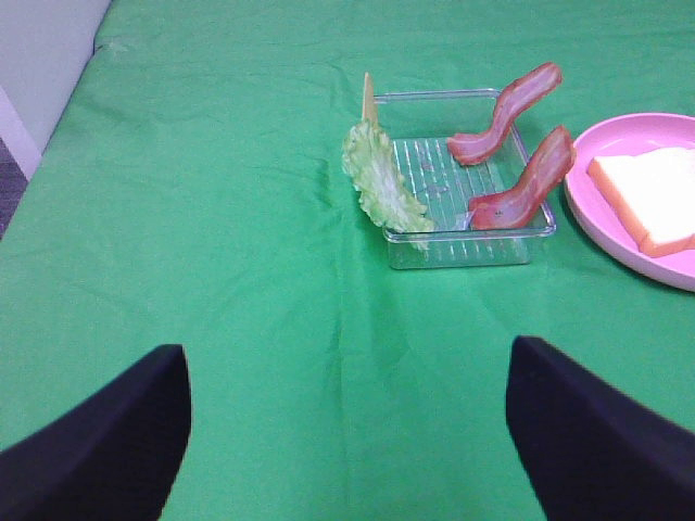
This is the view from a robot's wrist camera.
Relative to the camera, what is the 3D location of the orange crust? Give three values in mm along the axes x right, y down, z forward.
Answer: (251, 10, 441)
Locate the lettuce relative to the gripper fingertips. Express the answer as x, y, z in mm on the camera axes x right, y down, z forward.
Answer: (35, -56, 305)
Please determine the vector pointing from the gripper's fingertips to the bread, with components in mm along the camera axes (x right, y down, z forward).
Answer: (265, -75, 352)
